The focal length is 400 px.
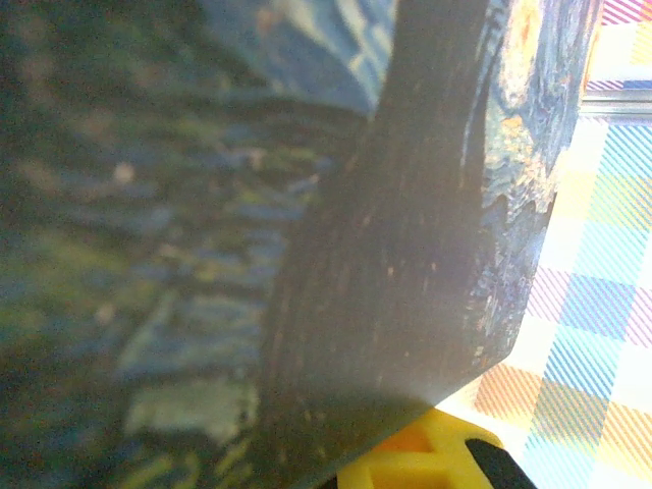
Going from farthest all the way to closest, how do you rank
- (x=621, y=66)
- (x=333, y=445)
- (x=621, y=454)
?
1. (x=621, y=66)
2. (x=621, y=454)
3. (x=333, y=445)

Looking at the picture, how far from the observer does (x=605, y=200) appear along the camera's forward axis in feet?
2.132

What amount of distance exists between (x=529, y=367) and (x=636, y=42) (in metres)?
0.498

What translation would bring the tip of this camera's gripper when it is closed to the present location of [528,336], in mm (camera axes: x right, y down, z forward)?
(339, 113, 556)

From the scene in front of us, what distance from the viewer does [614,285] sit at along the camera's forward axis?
0.612m

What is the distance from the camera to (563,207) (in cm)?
67.8

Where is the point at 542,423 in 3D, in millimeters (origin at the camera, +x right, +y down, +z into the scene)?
(341, 272, 607)

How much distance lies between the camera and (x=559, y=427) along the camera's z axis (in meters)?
0.595

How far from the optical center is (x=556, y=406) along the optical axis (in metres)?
0.604

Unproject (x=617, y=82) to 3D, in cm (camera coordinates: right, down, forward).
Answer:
(47.9, -26.4, 63.7)

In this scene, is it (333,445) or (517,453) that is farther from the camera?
(517,453)

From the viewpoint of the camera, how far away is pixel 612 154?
0.663m

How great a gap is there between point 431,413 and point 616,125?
0.807 m

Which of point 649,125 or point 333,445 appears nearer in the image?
point 333,445

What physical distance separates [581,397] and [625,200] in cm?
32.0

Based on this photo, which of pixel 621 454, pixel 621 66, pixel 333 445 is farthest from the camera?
pixel 621 66

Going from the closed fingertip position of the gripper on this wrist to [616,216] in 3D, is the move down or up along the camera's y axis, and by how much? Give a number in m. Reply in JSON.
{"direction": "up", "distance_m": 0.082}

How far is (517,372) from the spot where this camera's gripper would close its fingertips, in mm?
657

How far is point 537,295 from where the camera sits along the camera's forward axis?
65.9 cm

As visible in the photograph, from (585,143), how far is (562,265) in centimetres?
22.2

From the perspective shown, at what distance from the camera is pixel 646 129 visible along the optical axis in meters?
0.649

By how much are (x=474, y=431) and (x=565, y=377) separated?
2.200ft

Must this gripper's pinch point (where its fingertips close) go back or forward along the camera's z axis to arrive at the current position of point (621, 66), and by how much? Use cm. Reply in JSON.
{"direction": "forward", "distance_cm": 51.1}

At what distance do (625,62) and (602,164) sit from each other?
0.157m

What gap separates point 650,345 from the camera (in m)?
0.571

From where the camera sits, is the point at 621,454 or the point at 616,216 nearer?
the point at 621,454

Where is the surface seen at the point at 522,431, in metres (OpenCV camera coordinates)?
(0.314, 0.289, 0.616)
